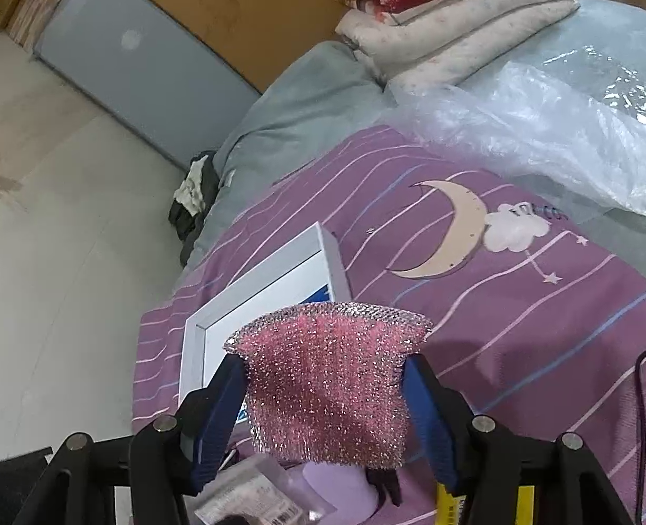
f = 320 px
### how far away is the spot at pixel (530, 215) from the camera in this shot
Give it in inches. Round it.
9 inches

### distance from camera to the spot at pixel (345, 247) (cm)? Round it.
36 centimetres

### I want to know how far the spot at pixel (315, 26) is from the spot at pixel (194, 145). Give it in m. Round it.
0.62 metres

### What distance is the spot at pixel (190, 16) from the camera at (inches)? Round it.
30 inches

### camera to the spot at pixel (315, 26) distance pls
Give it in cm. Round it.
85 centimetres

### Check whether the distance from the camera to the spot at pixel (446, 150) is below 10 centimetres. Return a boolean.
false

